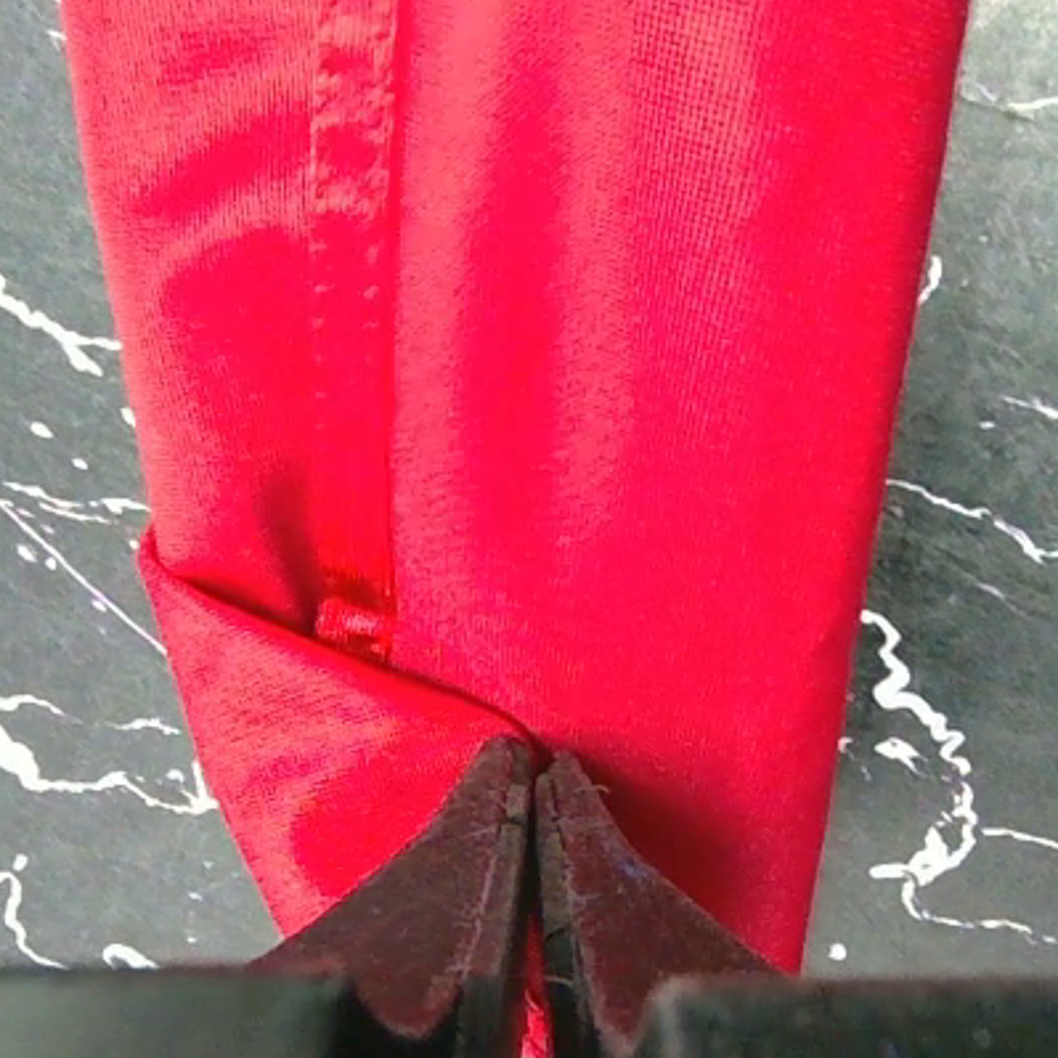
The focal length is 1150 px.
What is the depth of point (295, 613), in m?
0.14
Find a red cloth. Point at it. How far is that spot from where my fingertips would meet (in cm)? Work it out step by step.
Where the fingertips would meet: pixel (530, 768), depth ≈ 14.9 cm
Red cloth: pixel (510, 221), depth ≈ 11.5 cm
Forward = object depth - fingertip depth = 11.5 - 14.9 = -3.4 cm
Right of the fingertips ≈ -0.2 cm
Down from the fingertips ≈ -5.9 cm
Total distance = √(forward² + right² + down²) = √((-3.4)² + (-0.2)² + (-5.9)²) = 6.8 cm
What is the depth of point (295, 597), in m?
0.14
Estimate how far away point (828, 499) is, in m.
0.12
